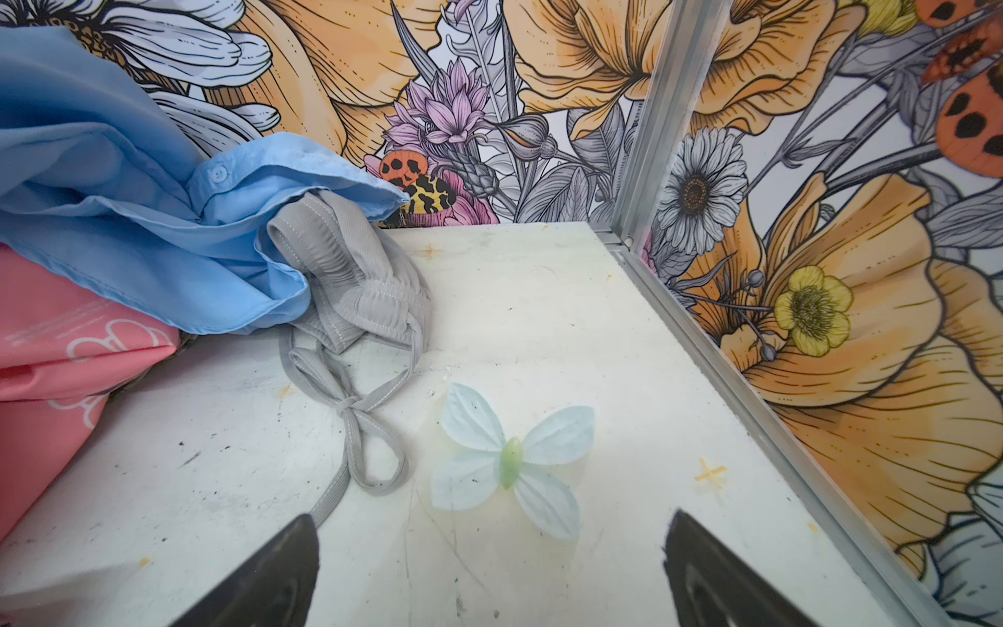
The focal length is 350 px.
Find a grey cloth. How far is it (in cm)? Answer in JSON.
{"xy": [367, 283], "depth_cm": 24.7}
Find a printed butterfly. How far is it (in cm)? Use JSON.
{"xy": [503, 462], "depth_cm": 21.5}
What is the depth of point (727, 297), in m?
0.353
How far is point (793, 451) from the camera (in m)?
0.268
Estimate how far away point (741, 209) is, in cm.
33.1
